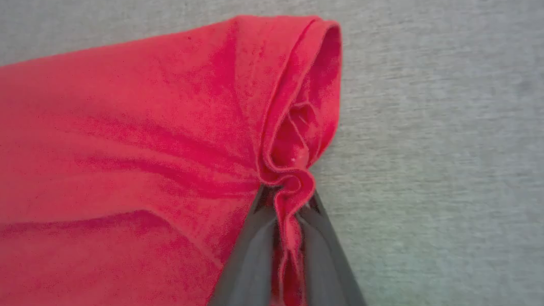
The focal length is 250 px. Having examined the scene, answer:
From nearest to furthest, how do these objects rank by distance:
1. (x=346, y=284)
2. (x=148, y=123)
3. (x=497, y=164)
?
(x=346, y=284)
(x=497, y=164)
(x=148, y=123)

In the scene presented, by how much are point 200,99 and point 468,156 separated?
0.111m

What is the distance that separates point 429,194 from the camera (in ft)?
0.309

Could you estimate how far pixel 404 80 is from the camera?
0.328 feet

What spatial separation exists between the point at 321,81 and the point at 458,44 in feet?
0.188

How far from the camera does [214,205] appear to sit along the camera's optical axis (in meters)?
0.110

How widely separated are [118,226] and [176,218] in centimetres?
3.5

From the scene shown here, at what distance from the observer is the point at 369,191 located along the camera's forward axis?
3.88 inches

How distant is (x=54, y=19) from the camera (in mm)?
146

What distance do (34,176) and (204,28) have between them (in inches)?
4.61

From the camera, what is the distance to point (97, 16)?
0.138 m

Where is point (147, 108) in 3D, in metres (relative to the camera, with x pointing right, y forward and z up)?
(-0.056, 0.116, 0.020)

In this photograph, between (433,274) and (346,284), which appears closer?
(346,284)

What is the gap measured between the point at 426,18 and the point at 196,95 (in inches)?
4.07

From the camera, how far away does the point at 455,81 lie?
0.096m

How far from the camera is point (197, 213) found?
0.110m

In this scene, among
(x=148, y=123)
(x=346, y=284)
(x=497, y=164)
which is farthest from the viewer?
(x=148, y=123)

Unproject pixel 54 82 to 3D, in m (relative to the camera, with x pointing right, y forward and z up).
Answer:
(-0.110, 0.127, 0.036)

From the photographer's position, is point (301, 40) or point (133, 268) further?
point (133, 268)

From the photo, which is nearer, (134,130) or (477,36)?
(477,36)

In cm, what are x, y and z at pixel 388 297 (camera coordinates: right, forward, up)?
(4.4, 9.4, -5.5)

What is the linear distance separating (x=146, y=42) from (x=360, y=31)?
0.098 meters

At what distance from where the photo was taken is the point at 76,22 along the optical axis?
14.1 cm
